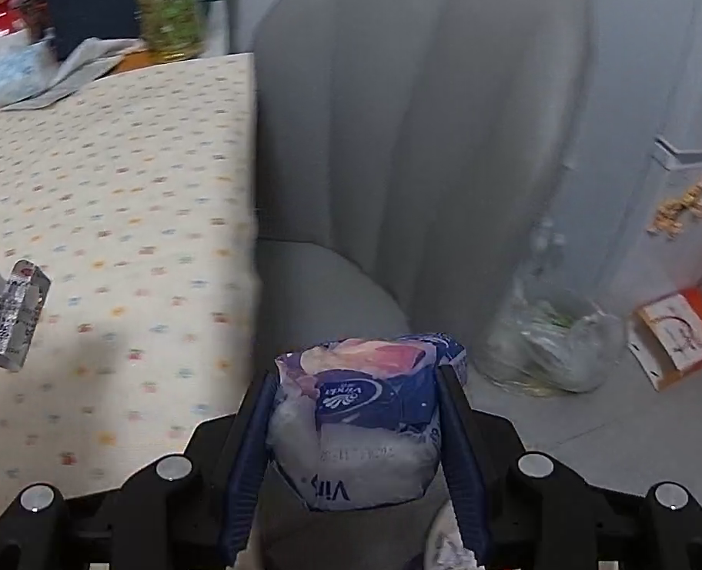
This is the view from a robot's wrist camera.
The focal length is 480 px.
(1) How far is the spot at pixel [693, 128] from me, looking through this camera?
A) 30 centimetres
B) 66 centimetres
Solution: B) 66 centimetres
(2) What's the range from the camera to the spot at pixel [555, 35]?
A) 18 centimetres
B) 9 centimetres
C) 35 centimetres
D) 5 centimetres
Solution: C) 35 centimetres
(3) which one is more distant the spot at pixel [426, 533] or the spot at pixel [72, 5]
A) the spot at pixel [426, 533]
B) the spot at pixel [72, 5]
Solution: A) the spot at pixel [426, 533]
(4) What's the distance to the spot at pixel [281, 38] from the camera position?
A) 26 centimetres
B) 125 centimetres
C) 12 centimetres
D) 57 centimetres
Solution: D) 57 centimetres
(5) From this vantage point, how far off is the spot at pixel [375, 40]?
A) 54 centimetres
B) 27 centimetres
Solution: A) 54 centimetres
